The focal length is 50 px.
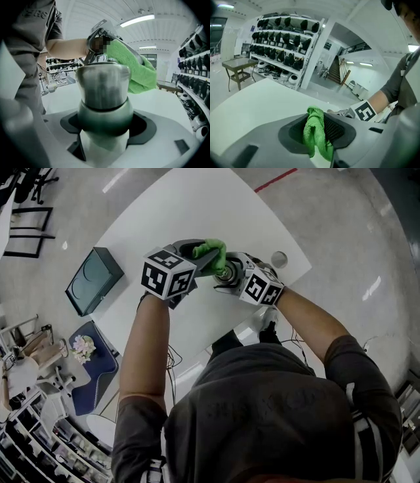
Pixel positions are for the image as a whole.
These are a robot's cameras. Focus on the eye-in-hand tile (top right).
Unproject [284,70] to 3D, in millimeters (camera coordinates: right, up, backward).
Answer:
(-943, 420, -1570)

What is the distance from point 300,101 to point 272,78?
161.9 centimetres

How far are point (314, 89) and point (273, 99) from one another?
1912mm

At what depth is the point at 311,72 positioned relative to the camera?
5.906 feet

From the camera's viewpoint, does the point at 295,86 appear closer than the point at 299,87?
Yes

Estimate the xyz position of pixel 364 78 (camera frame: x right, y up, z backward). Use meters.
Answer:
(3.561, 0.409, -3.173)

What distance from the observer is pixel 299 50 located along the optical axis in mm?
1248

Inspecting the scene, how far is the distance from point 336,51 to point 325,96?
9.697ft

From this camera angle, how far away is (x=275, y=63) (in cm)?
120.6

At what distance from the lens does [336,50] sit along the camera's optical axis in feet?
10.419

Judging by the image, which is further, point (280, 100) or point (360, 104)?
point (280, 100)

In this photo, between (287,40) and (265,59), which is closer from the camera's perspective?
(287,40)

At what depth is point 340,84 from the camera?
393.6cm

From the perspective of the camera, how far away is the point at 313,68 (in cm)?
172.7

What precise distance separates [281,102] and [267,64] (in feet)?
6.796

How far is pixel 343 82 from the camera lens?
150.23 inches

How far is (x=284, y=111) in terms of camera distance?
203 millimetres
